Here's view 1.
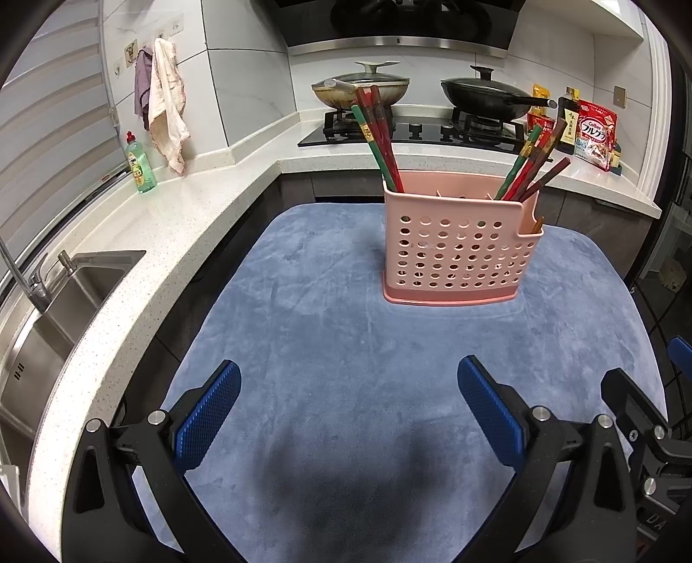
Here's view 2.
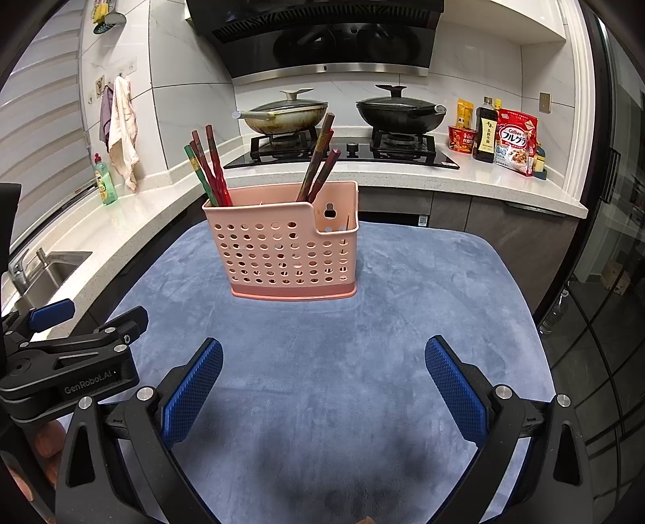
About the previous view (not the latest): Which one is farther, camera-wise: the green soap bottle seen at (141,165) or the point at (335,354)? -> Looking at the green soap bottle seen at (141,165) and the point at (335,354), the one further back is the green soap bottle seen at (141,165).
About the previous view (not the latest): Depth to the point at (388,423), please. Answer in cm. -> The camera is separated from the point at (388,423) by 21.7 cm.
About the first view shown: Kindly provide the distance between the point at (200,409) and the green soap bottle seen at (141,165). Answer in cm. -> From the point at (200,409) to the green soap bottle seen at (141,165) it is 91.1 cm.
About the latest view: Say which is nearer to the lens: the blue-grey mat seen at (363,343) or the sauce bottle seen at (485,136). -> Of the blue-grey mat seen at (363,343) and the sauce bottle seen at (485,136), nearest the camera position is the blue-grey mat.
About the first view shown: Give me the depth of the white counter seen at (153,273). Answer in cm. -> Relative to the camera, the white counter seen at (153,273) sits at a depth of 31.7 cm.
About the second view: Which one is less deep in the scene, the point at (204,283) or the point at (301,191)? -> Depth-wise, of the point at (204,283) and the point at (301,191), the nearer is the point at (301,191).
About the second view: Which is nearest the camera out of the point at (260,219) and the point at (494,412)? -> In the depth comparison of the point at (260,219) and the point at (494,412), the closer one is the point at (494,412).
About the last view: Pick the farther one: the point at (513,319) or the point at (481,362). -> Seen from the camera, of the point at (513,319) and the point at (481,362) the further one is the point at (513,319).
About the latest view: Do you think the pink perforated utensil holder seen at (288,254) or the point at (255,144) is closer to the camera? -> Of the pink perforated utensil holder seen at (288,254) and the point at (255,144), the one in front from the camera's view is the pink perforated utensil holder seen at (288,254).
